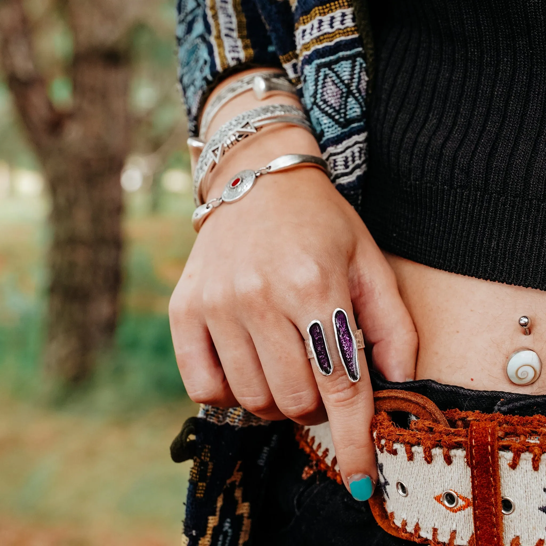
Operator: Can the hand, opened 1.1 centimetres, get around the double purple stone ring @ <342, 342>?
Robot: no
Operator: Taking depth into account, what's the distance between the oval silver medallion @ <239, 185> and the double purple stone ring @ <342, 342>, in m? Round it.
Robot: 0.09 metres
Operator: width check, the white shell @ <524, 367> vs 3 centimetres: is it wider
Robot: no
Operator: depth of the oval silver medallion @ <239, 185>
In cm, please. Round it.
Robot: 35 centimetres.
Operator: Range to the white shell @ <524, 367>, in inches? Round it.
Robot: It's 13 inches away.
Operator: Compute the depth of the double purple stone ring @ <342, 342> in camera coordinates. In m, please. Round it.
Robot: Its depth is about 0.32 metres.
